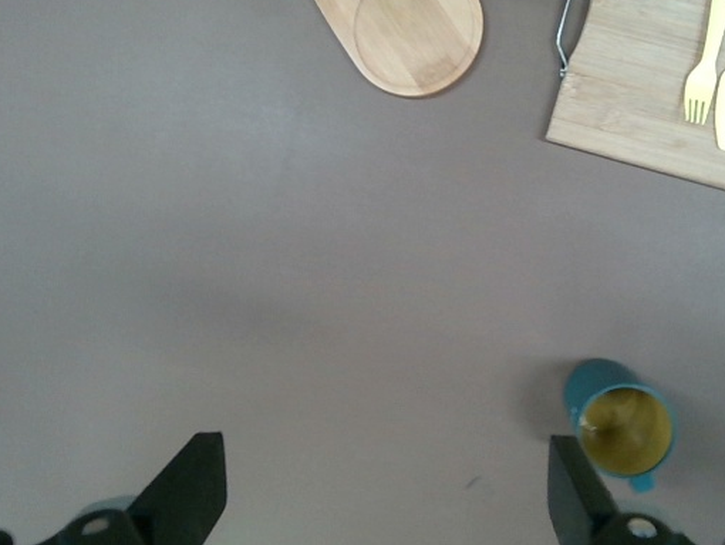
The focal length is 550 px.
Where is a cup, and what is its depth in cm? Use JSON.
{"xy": [623, 421], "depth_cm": 52.9}
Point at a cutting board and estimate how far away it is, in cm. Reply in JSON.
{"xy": [398, 3], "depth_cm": 54.6}
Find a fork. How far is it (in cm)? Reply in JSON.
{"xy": [702, 77], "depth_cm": 50.6}
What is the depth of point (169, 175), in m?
0.594
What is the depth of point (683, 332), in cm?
54.3
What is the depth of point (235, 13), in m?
0.575
